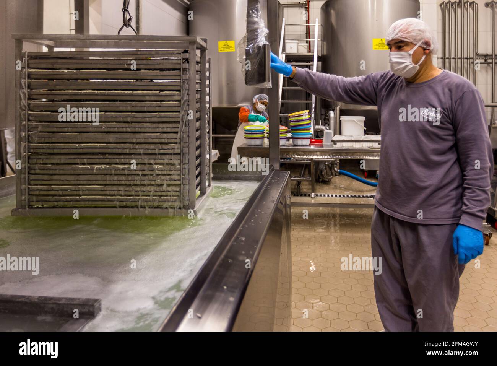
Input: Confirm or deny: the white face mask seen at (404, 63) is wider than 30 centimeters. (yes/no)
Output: No
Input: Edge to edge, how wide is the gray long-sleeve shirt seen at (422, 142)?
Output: It's about 60.7 centimeters across.
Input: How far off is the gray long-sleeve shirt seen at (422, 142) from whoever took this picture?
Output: 245.3 centimeters from the camera.
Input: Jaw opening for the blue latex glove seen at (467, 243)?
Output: About 11.7 centimeters across.
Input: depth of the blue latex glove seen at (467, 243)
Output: Depth: 231.3 centimeters.
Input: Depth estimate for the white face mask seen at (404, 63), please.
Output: It's roughly 250.2 centimeters from the lens.
